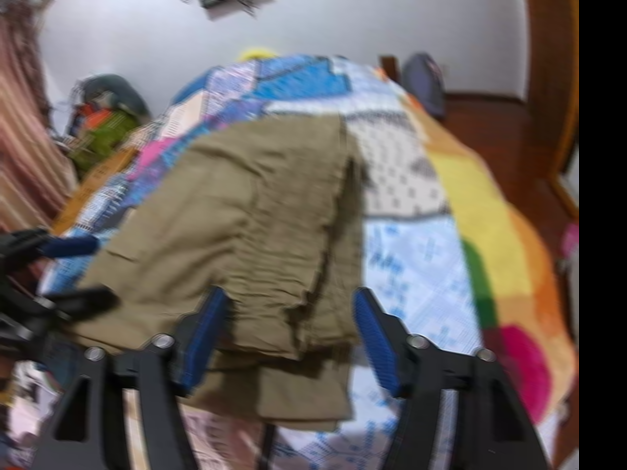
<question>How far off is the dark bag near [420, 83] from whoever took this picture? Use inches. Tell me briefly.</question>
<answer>Roughly 43.0 inches.</answer>
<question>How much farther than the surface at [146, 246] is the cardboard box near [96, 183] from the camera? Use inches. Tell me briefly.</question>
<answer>Just about 21.7 inches.</answer>
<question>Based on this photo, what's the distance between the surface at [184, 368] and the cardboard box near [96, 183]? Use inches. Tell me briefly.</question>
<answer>Just about 37.5 inches.</answer>
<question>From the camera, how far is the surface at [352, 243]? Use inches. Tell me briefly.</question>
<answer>Its depth is about 6.4 inches.</answer>
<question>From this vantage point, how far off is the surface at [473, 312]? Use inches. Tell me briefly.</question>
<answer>5.0 inches or so.</answer>
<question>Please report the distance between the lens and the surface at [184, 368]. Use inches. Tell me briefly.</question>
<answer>2.5 inches.</answer>
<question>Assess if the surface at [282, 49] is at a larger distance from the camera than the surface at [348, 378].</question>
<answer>yep</answer>
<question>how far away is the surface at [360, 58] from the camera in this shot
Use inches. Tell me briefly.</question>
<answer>Its depth is about 48.1 inches.</answer>
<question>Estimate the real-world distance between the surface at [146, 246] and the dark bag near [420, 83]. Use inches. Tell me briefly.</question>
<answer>approx 61.4 inches</answer>
